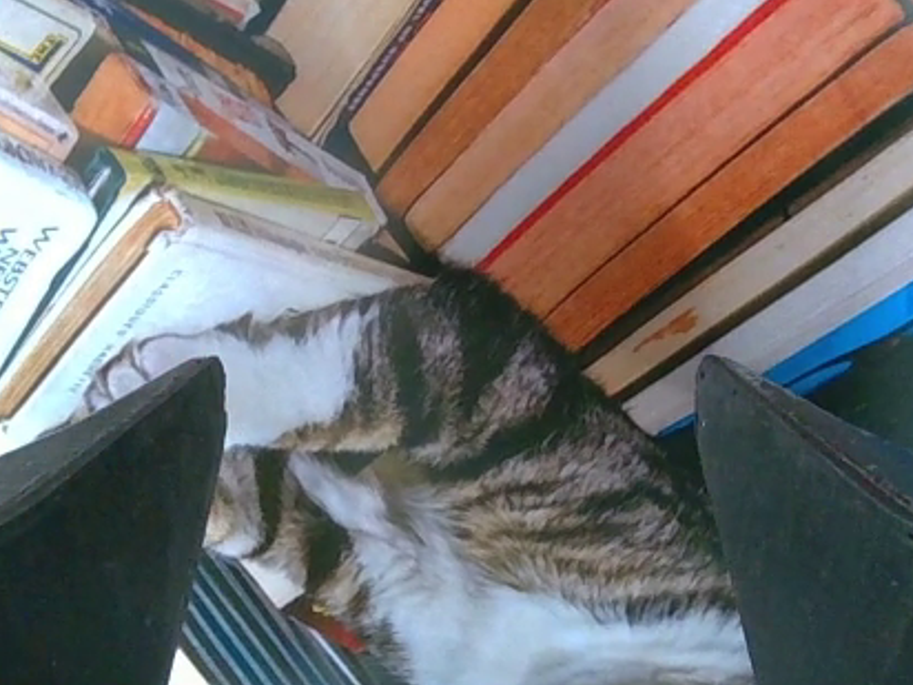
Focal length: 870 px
Distance from the claw tips to the cat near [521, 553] is estimated at 5.5 cm.
